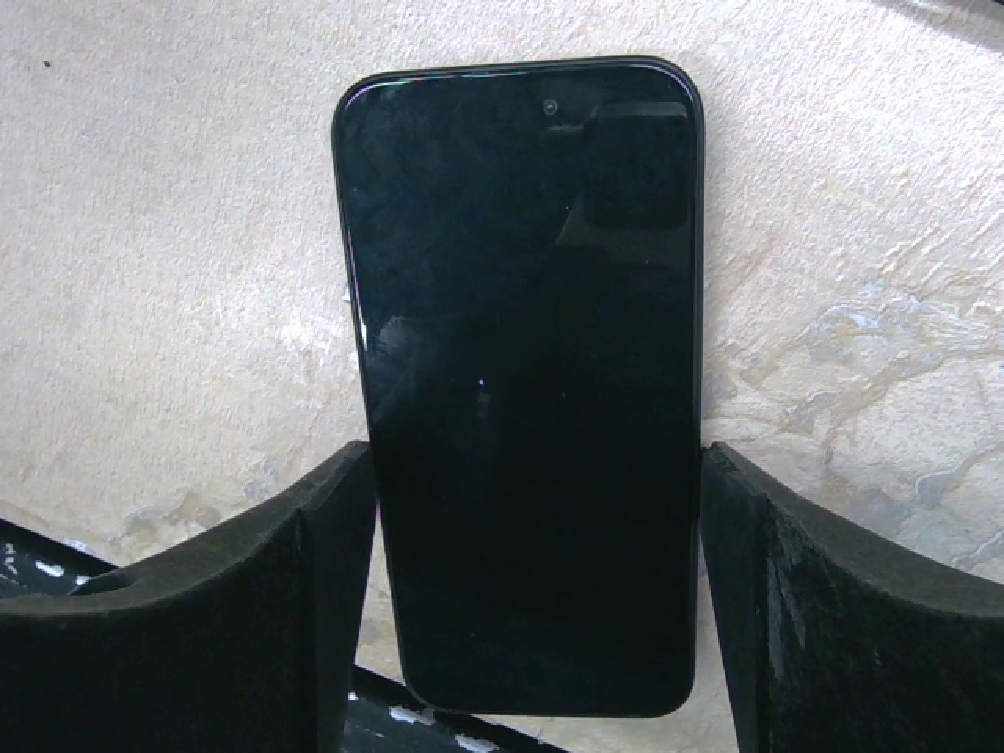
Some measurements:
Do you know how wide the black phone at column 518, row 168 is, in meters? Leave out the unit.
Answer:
0.070
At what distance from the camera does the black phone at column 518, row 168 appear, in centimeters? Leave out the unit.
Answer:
12.9
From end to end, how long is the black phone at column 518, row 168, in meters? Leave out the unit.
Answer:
0.144
